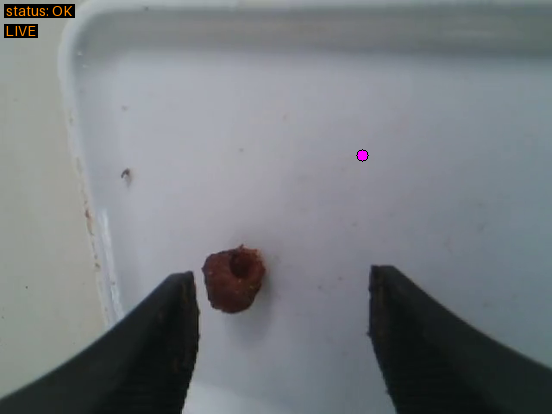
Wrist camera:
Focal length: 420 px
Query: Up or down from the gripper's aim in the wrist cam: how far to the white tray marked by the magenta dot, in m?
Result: 0.032 m up
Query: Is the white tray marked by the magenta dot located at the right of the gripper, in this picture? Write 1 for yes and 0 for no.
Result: 1
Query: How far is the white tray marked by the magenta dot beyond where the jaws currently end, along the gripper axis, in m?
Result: about 0.036 m
